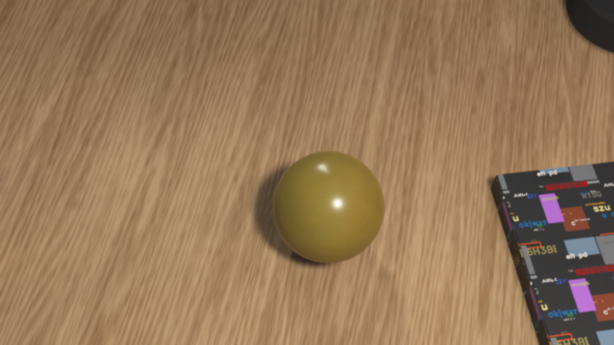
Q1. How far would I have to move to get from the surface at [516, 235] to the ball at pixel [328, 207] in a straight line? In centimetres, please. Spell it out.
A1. Thirteen centimetres.

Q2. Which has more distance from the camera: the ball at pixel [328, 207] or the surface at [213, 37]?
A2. The surface at [213, 37].

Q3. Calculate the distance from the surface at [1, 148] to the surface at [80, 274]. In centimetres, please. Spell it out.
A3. Eleven centimetres.

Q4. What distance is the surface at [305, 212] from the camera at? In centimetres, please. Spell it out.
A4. Forty-nine centimetres.

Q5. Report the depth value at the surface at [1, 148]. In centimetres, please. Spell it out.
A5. Fifty-eight centimetres.

